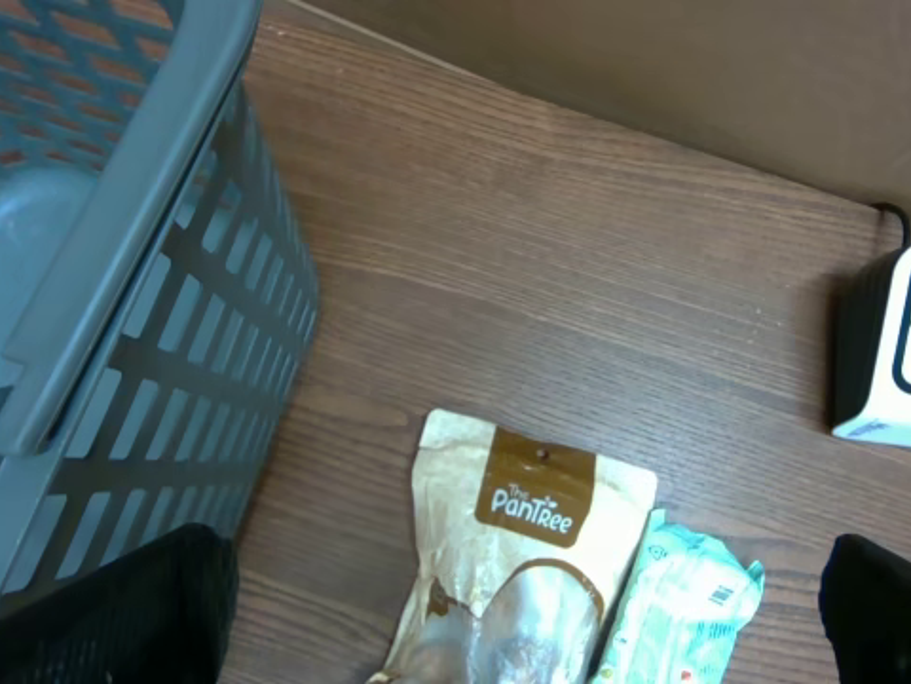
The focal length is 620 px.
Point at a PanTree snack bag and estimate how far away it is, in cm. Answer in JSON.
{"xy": [532, 510], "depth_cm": 36.7}
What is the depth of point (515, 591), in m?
0.354
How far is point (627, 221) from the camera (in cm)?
44.6
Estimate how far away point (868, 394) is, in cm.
36.9
